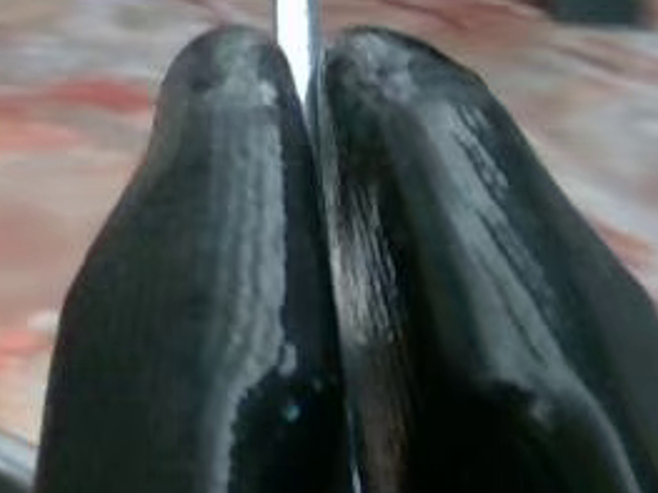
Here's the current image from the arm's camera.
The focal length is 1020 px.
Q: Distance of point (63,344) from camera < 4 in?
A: Yes.
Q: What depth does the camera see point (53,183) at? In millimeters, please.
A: 425 mm.
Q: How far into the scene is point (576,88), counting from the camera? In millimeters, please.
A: 580 mm.
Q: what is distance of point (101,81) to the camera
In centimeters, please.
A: 53.9 cm.
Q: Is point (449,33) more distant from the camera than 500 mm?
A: Yes.
